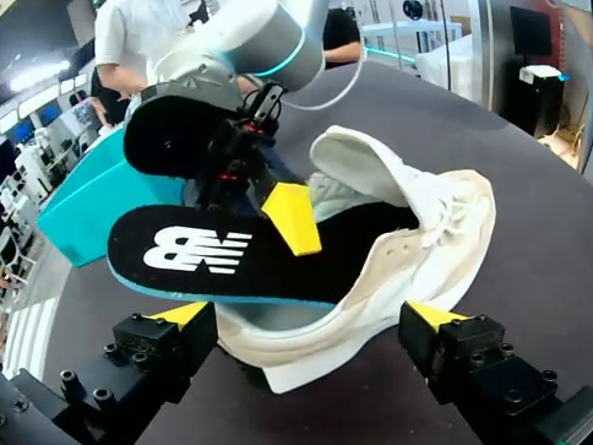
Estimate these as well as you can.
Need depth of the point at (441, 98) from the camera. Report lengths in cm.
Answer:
The point at (441, 98) sits about 47.0 cm away.
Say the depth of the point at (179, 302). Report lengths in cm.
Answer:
It's roughly 28.4 cm from the lens.
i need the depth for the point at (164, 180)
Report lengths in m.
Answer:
It's roughly 0.390 m from the lens.
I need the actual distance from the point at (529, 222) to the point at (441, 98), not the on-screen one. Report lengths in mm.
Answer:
approx 386 mm
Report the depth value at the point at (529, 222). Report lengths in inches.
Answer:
The point at (529, 222) sits about 8.4 in away.
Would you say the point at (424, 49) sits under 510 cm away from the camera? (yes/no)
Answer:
Yes
